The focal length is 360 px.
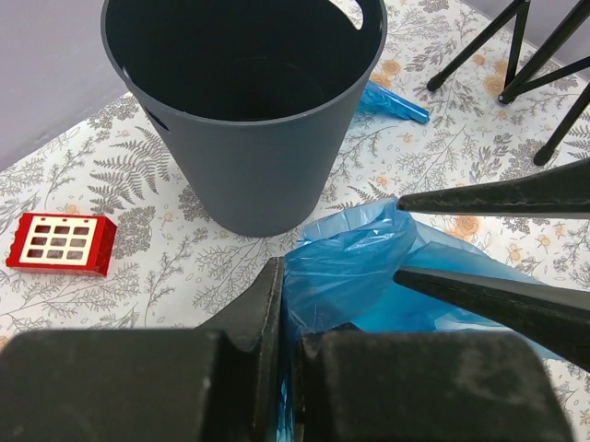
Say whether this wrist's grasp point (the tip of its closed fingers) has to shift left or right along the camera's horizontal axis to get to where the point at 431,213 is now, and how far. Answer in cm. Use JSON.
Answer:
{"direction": "right", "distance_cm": 4.8}

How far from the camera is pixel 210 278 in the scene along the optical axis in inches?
16.55

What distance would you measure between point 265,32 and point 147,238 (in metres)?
0.27

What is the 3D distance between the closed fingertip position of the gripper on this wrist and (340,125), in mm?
151

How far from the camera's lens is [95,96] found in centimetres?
49.8

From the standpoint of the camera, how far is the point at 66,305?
0.40 metres

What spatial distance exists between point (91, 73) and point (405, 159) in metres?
0.43

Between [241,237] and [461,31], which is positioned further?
[461,31]

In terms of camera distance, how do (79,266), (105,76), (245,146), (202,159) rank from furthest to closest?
(105,76) > (79,266) > (202,159) > (245,146)

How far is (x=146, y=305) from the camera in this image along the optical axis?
1.335 ft

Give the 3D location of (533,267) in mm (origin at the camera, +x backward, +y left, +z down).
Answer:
(-437, -300, 53)

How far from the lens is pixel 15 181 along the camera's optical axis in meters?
0.46

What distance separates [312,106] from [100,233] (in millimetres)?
277

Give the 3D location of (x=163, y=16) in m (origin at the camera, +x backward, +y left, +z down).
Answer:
(-0.299, 0.104, -0.174)

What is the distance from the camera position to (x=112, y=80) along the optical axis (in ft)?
1.64

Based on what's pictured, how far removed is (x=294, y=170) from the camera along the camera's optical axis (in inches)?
11.27

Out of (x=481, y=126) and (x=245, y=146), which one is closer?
(x=245, y=146)

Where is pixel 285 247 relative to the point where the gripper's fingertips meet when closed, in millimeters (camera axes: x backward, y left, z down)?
(-288, 2, 10)

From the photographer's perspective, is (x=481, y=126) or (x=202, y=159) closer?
(x=202, y=159)

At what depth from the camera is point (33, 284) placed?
16.20 inches

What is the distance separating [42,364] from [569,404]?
1.671ft

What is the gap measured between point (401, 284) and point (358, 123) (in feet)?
1.38

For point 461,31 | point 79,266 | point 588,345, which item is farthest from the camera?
point 461,31

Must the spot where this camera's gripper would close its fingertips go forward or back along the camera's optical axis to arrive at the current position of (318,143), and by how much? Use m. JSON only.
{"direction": "forward", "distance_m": 0.110}

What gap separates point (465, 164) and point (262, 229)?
29.4 cm

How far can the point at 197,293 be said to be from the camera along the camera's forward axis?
41.4 cm

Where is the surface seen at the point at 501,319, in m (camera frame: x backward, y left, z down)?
(-0.093, -0.056, 0.025)
